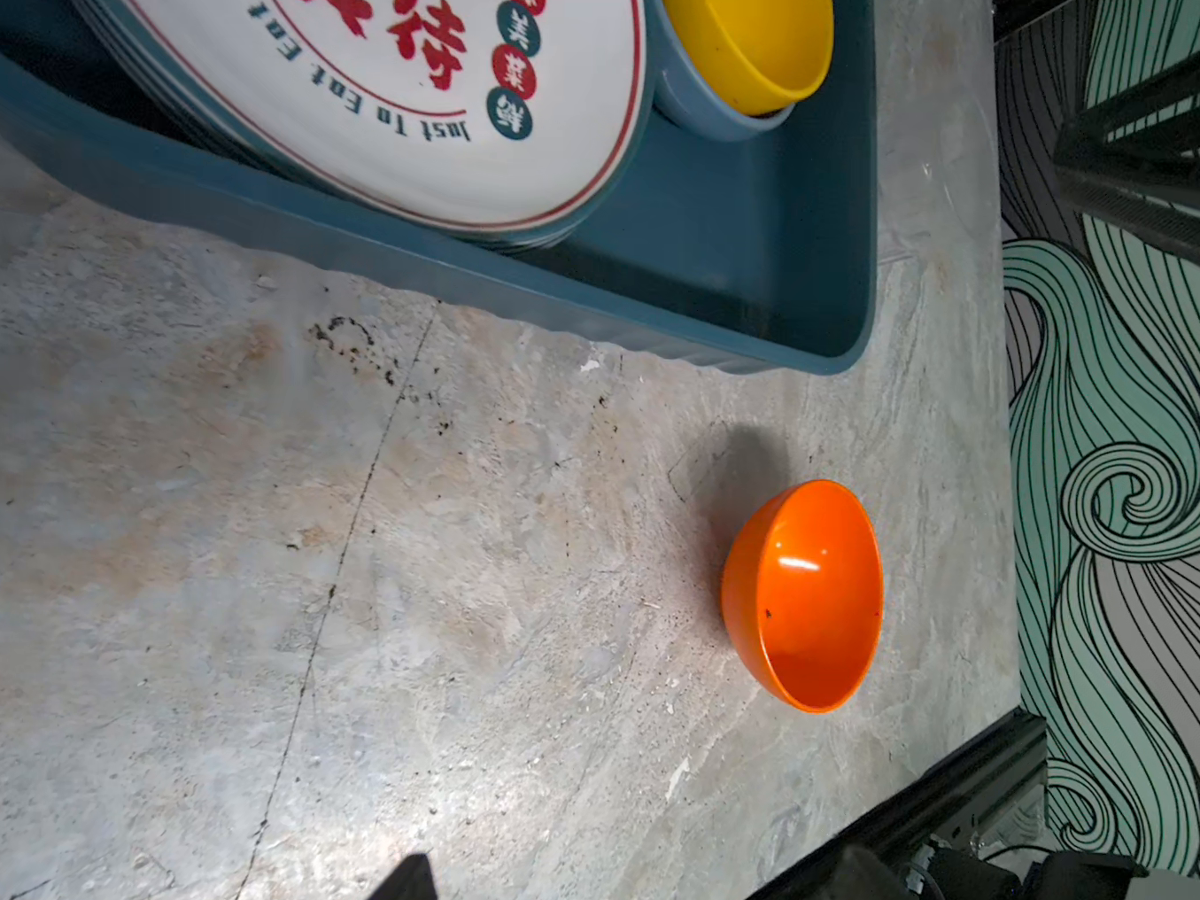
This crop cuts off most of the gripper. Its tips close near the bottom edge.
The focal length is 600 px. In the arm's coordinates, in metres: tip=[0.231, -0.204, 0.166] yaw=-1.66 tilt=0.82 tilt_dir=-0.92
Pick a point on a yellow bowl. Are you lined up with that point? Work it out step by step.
Yellow bowl: pixel (758, 34)
Spot straight below the gripper: (356, 704)
Offset right in the image ~ 0.171 m
Offset up in the image ~ 0.299 m
Image right, in the arm's axes = (cos(yaw), sin(yaw)) = (cos(-1.66), sin(-1.66)) = (-0.089, -0.996)
Image up, in the arm's axes = (-sin(yaw), cos(yaw)) = (0.996, -0.089)
Move = offset right * image right + offset up * image up = 0.171 * (-0.089, -0.996) + 0.299 * (0.996, -0.089) = (0.283, -0.197) m
Goal = tip + move = (0.231, -0.204) + (0.283, -0.197) = (0.514, -0.401) m
Length of the move = sqrt(0.283**2 + (-0.197)**2) = 0.345 m
Lined up (within 0.02 m)? 0.345 >= 0.02, so no
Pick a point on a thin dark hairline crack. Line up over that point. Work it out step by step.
Thin dark hairline crack: pixel (251, 857)
Spot straight below the gripper: (356, 704)
Offset right in the image ~ -0.031 m
Offset up in the image ~ -0.043 m
Image right, in the arm's axes = (cos(yaw), sin(yaw)) = (cos(-1.66), sin(-1.66)) = (-0.089, -0.996)
Image up, in the arm's axes = (-sin(yaw), cos(yaw)) = (0.996, -0.089)
Move = offset right * image right + offset up * image up = -0.031 * (-0.089, -0.996) + (-0.043) * (0.996, -0.089) = (-0.040, 0.035) m
Goal = tip + move = (0.231, -0.204) + (-0.040, 0.035) = (0.191, -0.169) m
Length of the move = sqrt((-0.040)**2 + 0.035**2) = 0.053 m
Lined up before the move (within 0.02 m)? 0.053 >= 0.02, so no
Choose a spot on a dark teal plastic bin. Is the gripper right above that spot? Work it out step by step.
Dark teal plastic bin: pixel (716, 267)
Spot straight below the gripper: (356, 704)
Offset right in the image ~ 0.183 m
Offset up in the image ~ 0.205 m
Image right, in the arm's axes = (cos(yaw), sin(yaw)) = (cos(-1.66), sin(-1.66)) = (-0.089, -0.996)
Image up, in the arm's axes = (-sin(yaw), cos(yaw)) = (0.996, -0.089)
Move = offset right * image right + offset up * image up = 0.183 * (-0.089, -0.996) + 0.205 * (0.996, -0.089) = (0.188, -0.201) m
Goal = tip + move = (0.231, -0.204) + (0.188, -0.201) = (0.419, -0.405) m
Length of the move = sqrt(0.188**2 + (-0.201)**2) = 0.275 m
Lined up (within 0.02 m)? 0.275 >= 0.02, so no
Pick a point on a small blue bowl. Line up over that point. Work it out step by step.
Small blue bowl: pixel (687, 101)
Spot straight below the gripper: (356, 704)
Offset right in the image ~ 0.126 m
Offset up in the image ~ 0.248 m
Image right, in the arm's axes = (cos(yaw), sin(yaw)) = (cos(-1.66), sin(-1.66)) = (-0.089, -0.996)
Image up, in the arm's axes = (-sin(yaw), cos(yaw)) = (0.996, -0.089)
Move = offset right * image right + offset up * image up = 0.126 * (-0.089, -0.996) + 0.248 * (0.996, -0.089) = (0.236, -0.148) m
Goal = tip + move = (0.231, -0.204) + (0.236, -0.148) = (0.467, -0.352) m
Length of the move = sqrt(0.236**2 + (-0.148)**2) = 0.279 m
Lined up before the move (within 0.02 m)? 0.279 >= 0.02, so no
